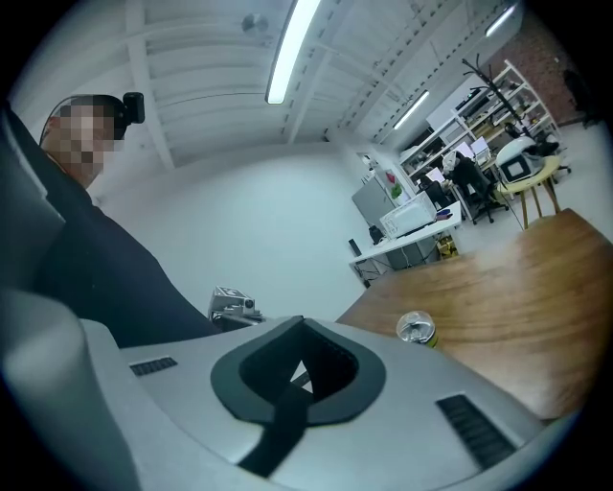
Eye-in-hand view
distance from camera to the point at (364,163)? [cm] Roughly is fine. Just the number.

224

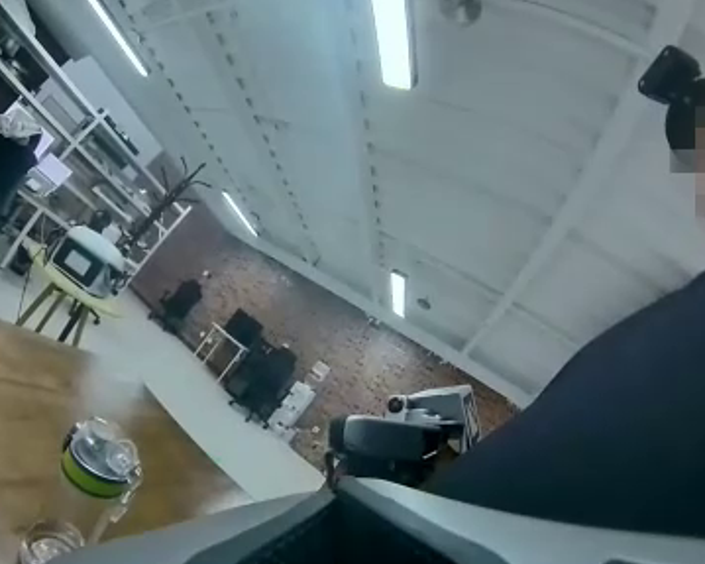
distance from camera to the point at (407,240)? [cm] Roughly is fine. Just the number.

355

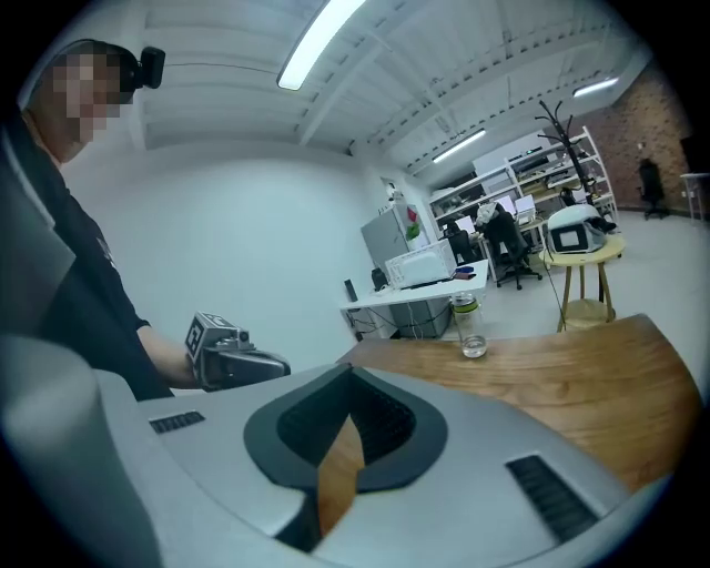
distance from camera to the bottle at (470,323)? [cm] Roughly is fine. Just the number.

36

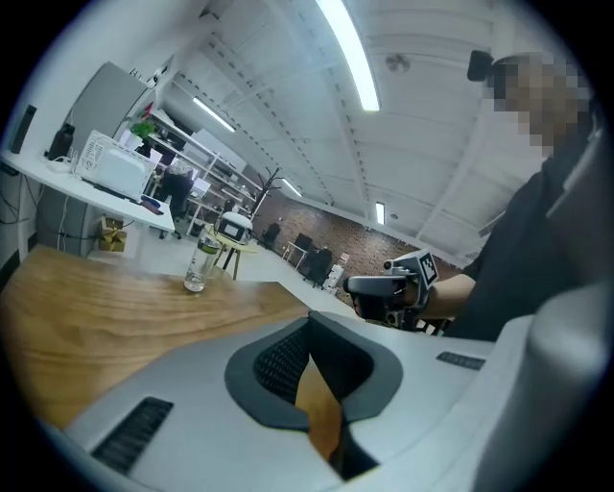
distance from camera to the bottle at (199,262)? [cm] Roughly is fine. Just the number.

37

